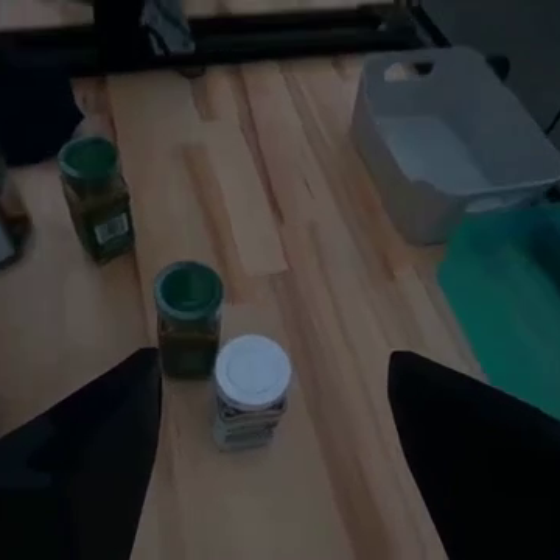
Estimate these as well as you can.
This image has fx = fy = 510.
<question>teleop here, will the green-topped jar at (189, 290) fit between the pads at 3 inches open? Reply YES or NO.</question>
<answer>YES</answer>
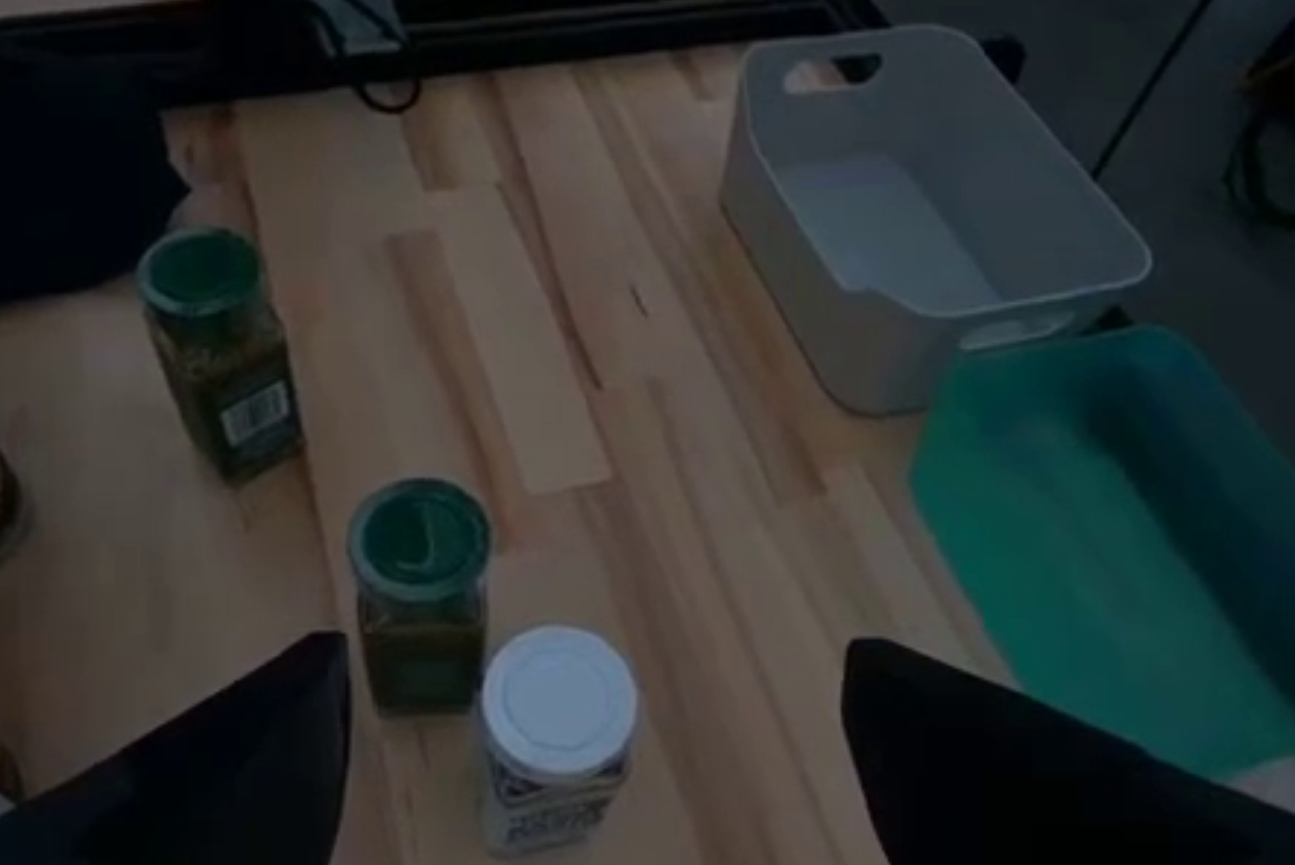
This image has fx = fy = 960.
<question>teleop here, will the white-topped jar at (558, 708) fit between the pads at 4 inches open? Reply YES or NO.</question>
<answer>YES</answer>
